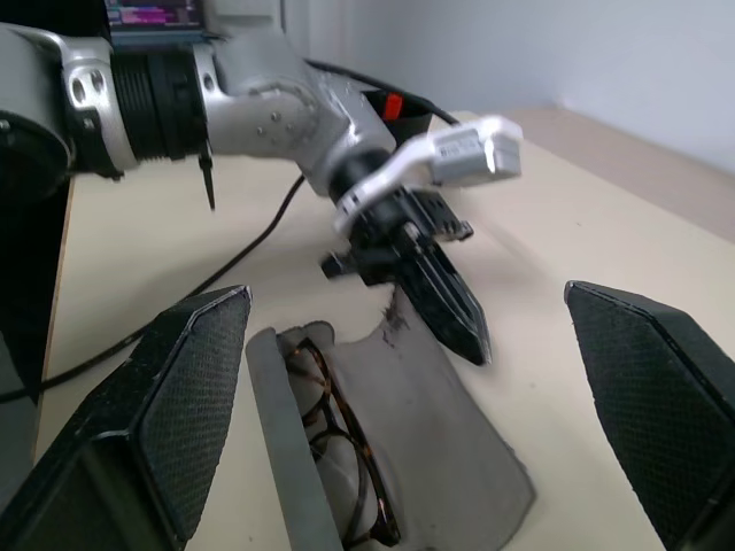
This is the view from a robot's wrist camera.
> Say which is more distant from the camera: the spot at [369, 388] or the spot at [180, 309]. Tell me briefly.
The spot at [369, 388], by depth.
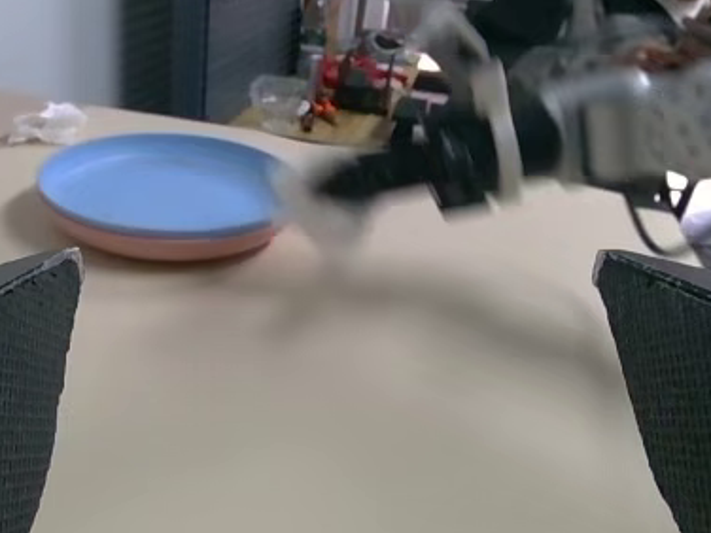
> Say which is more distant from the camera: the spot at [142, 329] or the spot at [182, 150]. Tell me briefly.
The spot at [182, 150], by depth.
